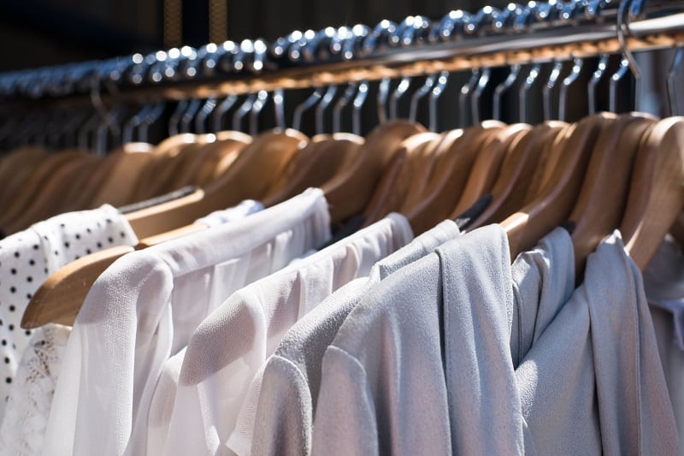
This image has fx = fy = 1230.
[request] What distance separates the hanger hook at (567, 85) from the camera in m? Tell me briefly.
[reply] Estimated at 1.49 metres.
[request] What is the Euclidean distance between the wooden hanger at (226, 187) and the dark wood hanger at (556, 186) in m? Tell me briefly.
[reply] Around 0.39 metres, point to point.
